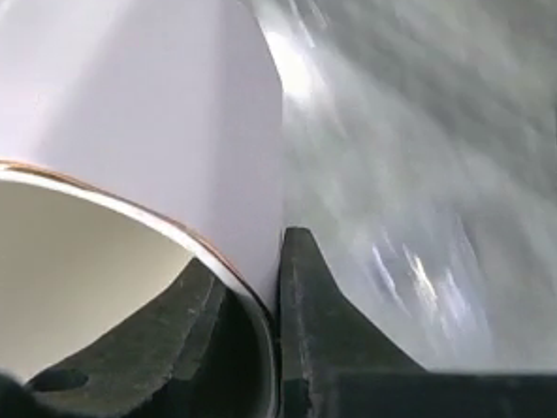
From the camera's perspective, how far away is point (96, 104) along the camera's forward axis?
0.381 feet

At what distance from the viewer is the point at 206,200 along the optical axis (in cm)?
11.4

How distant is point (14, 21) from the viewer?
0.136 m

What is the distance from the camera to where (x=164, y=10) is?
14.8 centimetres

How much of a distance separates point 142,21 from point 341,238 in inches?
12.20

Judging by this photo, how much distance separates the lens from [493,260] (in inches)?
16.33

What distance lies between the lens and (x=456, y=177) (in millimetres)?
407

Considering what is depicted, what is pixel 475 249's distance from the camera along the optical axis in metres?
0.416

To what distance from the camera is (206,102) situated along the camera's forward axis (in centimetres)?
13.3

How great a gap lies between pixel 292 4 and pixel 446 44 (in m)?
0.088

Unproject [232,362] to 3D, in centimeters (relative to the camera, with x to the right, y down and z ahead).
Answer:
(-0.6, 1.9, 9.3)

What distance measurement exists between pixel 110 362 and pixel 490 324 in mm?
376

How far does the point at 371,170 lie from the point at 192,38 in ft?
0.931

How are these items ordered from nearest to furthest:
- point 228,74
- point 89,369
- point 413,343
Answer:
1. point 89,369
2. point 228,74
3. point 413,343

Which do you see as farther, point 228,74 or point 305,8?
point 305,8

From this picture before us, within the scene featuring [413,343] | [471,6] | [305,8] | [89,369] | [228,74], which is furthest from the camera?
[413,343]

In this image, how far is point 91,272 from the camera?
0.171m

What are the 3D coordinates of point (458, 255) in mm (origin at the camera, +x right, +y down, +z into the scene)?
(102, 26, 420)

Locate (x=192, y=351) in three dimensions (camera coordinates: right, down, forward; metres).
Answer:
(-0.010, 0.016, 0.085)

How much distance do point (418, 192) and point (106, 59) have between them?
310 millimetres

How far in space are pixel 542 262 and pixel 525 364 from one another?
0.063 meters

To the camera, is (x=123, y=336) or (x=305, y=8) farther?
(x=305, y=8)

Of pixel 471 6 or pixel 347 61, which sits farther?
pixel 347 61
